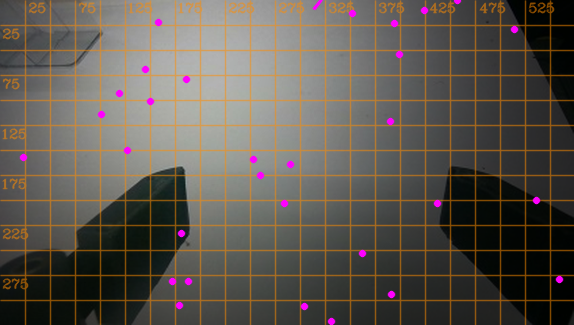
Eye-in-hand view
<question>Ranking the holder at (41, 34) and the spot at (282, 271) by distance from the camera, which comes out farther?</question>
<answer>The holder at (41, 34).</answer>
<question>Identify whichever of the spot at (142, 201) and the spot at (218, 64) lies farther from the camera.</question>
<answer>The spot at (218, 64).</answer>
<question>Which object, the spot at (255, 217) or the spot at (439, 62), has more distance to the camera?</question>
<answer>The spot at (439, 62).</answer>
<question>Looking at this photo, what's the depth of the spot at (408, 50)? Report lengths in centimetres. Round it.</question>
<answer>About 24 cm.</answer>
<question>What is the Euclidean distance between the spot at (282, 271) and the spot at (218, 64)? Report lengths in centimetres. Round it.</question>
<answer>About 18 cm.</answer>
